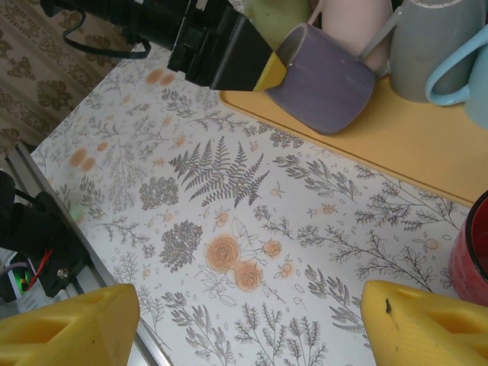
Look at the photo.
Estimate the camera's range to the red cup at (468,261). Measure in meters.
0.176 m
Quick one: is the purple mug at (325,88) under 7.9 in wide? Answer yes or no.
yes
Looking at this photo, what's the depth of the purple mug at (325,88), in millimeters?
283 mm
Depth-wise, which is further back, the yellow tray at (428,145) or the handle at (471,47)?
the yellow tray
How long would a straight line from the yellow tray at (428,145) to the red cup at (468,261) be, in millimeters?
155 mm
